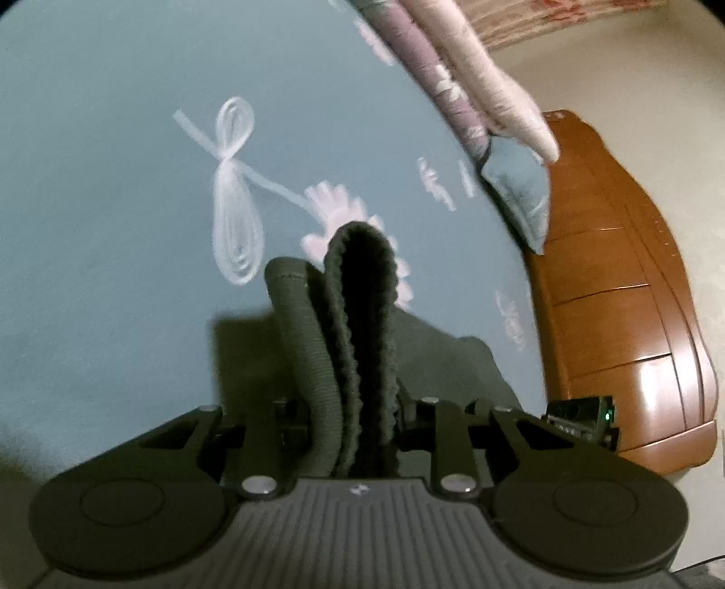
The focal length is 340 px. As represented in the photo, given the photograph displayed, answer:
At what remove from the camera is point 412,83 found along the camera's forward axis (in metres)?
0.675

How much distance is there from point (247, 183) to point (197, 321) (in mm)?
93

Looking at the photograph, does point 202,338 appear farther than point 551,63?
No

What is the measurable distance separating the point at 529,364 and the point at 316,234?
2.293 ft

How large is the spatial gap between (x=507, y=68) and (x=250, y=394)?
2.730 meters

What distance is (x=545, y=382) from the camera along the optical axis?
885mm

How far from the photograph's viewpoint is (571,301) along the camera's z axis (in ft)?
3.088

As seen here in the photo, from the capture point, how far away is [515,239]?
1090 mm

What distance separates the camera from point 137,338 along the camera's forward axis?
118mm

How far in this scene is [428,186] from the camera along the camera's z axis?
47.5 centimetres

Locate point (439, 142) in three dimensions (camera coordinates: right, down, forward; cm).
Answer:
(17.2, -35.1, 64.8)

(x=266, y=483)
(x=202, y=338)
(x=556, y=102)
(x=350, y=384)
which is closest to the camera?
(x=266, y=483)

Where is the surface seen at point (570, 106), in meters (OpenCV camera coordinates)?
(1.245, -1.173, 1.437)

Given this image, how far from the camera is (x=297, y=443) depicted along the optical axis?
0.099m

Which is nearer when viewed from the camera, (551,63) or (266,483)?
(266,483)

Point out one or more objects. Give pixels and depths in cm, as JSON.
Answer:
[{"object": "pillow", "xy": [521, 200], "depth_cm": 91.6}, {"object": "teal flowered sheet", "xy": [113, 181], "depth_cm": 11.9}, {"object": "wooden headboard", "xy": [625, 295], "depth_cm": 85.0}]

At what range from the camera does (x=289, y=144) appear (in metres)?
0.232

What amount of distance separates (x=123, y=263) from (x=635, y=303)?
3.989 feet
